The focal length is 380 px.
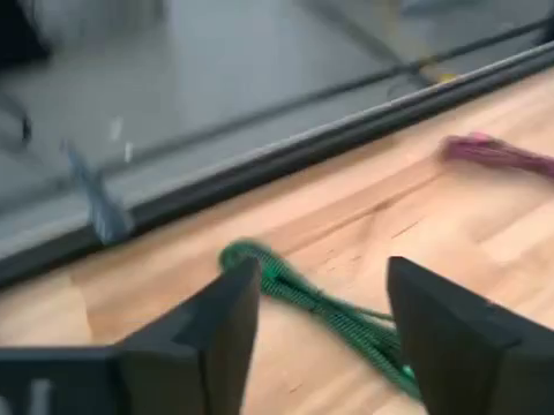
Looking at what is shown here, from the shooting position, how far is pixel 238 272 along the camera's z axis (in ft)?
0.30

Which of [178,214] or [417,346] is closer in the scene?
[417,346]

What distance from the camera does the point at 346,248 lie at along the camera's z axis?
0.905 feet

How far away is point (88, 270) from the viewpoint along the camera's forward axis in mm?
264

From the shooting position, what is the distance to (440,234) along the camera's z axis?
28.3cm

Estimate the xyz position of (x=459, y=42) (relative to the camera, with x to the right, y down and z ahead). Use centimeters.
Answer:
(110.8, -100.3, 221.1)

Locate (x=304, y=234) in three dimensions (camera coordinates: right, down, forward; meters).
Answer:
(0.021, 0.021, 0.283)

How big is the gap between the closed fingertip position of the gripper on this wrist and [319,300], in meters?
0.14

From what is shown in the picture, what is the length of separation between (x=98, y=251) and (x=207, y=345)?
0.788 ft

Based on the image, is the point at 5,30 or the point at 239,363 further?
the point at 5,30

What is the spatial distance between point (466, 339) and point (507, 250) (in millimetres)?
251

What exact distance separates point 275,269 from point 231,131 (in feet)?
4.77

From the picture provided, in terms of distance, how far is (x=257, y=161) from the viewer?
1.020 ft

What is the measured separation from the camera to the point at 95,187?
0.26 meters

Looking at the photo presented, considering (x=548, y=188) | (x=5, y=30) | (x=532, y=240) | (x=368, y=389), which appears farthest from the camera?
(x=5, y=30)

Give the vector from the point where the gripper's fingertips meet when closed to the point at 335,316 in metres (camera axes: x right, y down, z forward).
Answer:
(0.023, 0.050, 0.131)

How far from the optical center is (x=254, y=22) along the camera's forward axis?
2321mm

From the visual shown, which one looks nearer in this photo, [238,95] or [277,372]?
[277,372]

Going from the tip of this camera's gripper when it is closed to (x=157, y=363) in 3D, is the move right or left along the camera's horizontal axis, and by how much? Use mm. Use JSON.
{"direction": "left", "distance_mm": 28}

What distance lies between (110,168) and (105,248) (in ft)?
4.47

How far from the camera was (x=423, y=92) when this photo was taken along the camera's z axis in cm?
36.9

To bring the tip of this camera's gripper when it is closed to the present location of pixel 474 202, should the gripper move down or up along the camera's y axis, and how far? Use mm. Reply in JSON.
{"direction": "up", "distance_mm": 24}

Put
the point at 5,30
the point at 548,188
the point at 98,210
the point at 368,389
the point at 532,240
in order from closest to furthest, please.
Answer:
1. the point at 368,389
2. the point at 98,210
3. the point at 532,240
4. the point at 548,188
5. the point at 5,30

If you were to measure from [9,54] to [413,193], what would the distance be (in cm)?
216.7

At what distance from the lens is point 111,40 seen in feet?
6.99

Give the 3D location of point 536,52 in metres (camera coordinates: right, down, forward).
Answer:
(0.303, -0.182, 0.423)

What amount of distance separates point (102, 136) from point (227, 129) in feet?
1.75
